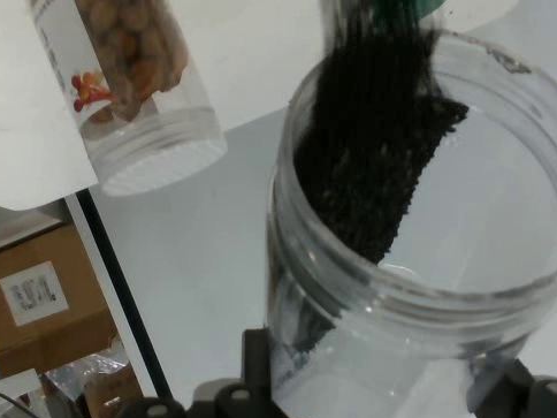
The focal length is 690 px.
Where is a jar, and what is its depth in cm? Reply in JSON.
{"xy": [117, 52], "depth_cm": 31.2}
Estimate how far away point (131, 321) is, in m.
0.924
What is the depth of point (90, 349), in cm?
132.4
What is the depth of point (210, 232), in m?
1.092
